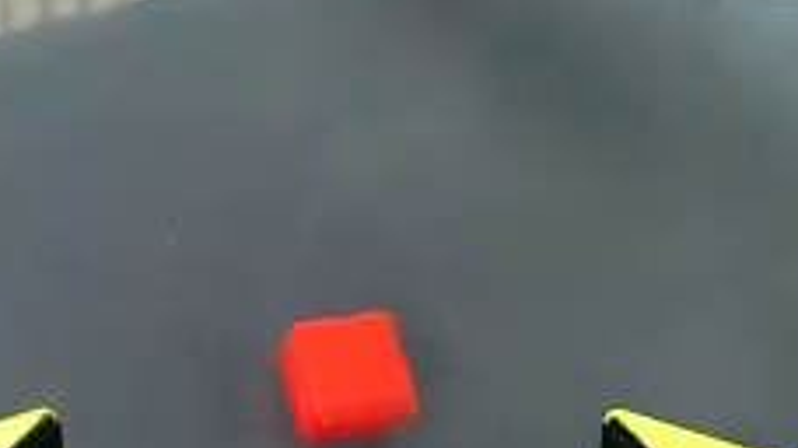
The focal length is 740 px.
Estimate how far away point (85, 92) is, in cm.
28.0
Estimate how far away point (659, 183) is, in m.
0.326
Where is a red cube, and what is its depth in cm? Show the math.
Position in the image: (348, 372)
Edge pixels: (335, 318), (361, 438)
Span in the image = sqrt((361 - 335)**2 + (438 - 318)**2) = 123 px
Real span ~ 3.7 cm
Depth = focal length * real span / span in the image = 740 * 3.7 / 123 = 22.3 cm
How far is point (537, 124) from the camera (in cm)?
32.9
